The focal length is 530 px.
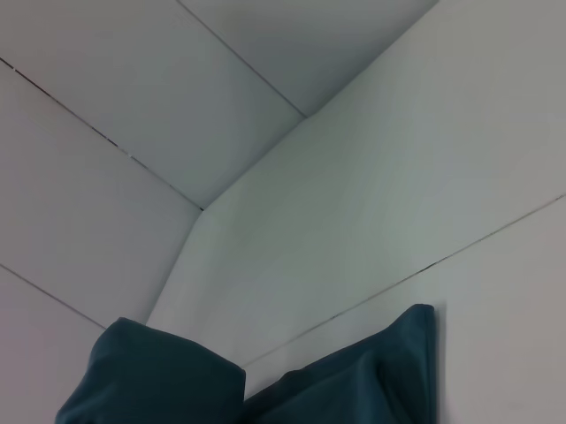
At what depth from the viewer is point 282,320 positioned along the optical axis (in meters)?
0.592

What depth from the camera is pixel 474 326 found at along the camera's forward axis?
1.176ft

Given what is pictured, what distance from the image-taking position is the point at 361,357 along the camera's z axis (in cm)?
42.3

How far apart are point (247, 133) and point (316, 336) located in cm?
64.5

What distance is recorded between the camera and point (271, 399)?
494 mm

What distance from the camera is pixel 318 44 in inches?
36.68

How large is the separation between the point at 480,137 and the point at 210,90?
634 millimetres

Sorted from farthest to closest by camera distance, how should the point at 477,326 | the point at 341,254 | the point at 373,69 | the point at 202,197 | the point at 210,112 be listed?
1. the point at 202,197
2. the point at 210,112
3. the point at 373,69
4. the point at 341,254
5. the point at 477,326

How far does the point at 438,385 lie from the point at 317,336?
0.173m

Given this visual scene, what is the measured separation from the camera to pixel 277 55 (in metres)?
0.955

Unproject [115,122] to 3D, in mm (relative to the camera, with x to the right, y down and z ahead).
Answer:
(-350, -188, 1093)

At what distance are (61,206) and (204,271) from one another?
12.81 inches

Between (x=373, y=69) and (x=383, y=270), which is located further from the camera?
(x=373, y=69)

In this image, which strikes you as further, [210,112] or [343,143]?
[210,112]

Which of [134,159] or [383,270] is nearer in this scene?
[383,270]

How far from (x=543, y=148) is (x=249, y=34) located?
63.5 cm

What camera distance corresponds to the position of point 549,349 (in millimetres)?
303

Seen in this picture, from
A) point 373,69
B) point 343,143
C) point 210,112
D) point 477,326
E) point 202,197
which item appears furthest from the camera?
point 202,197

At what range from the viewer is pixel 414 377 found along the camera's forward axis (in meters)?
0.365

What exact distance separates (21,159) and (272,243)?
566 millimetres

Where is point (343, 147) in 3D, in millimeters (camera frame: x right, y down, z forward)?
(82, -100, 787)

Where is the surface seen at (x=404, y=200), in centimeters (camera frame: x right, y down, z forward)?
(11.8, -1.5, 54.1)

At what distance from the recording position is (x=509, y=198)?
1.356ft
